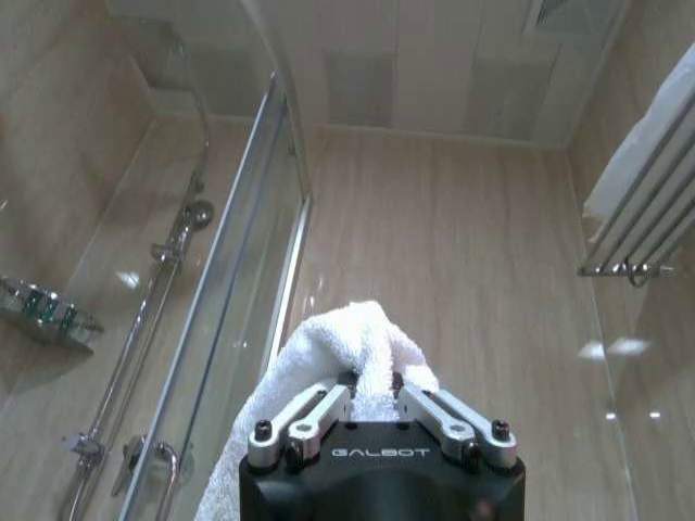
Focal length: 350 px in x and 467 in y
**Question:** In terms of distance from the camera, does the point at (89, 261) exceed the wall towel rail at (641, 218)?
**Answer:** yep

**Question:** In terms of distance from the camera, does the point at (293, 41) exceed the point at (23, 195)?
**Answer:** yep

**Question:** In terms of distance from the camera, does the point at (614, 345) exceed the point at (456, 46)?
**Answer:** nope

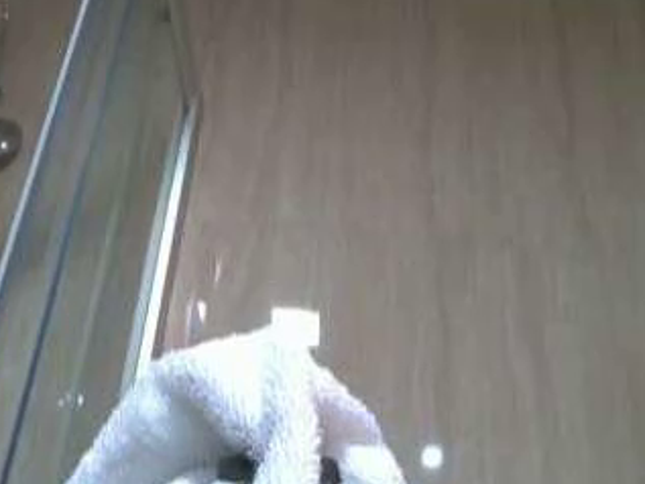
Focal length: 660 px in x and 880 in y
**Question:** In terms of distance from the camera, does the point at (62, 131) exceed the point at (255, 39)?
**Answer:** nope

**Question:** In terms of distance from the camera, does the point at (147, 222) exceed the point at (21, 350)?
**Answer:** yep

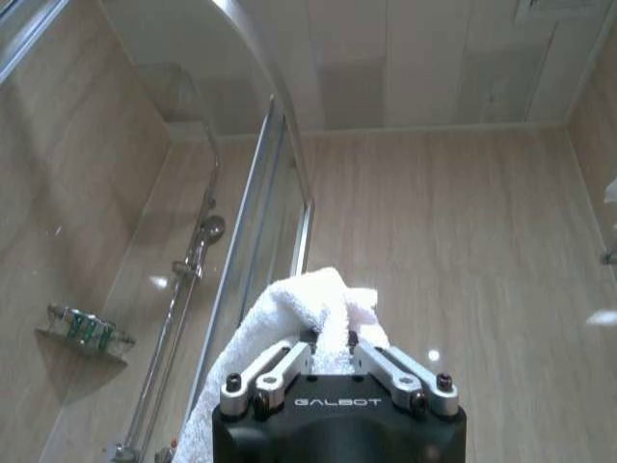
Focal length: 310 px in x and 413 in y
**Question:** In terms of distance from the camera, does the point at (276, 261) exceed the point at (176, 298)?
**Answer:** nope

